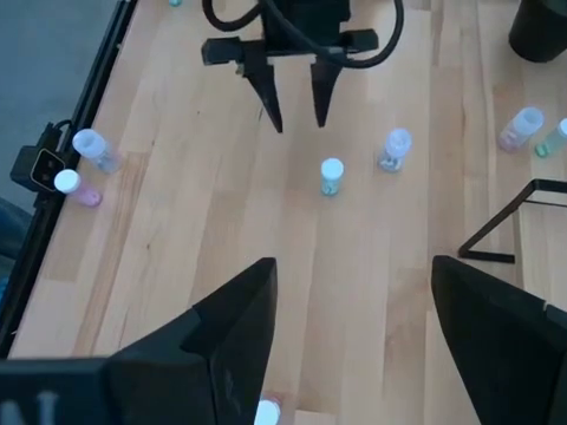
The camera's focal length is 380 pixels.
Compute the depth of the spot at (134, 306) in camera coordinates.
Options: 23.5 centimetres | 93.5 centimetres | 46.9 centimetres | 186.3 centimetres
Answer:
46.9 centimetres
Determine whether the spot at (169, 58) or the spot at (243, 240) is closer to the camera.
Options: the spot at (169, 58) | the spot at (243, 240)
Answer:
the spot at (243, 240)
distance camera the spot at (490, 252)
Options: 46.0 centimetres | 78.8 centimetres
Answer:
46.0 centimetres
Determine whether the spot at (278, 366) is positioned farther from the camera than the spot at (112, 386).
Options: No | Yes
Answer:
Yes
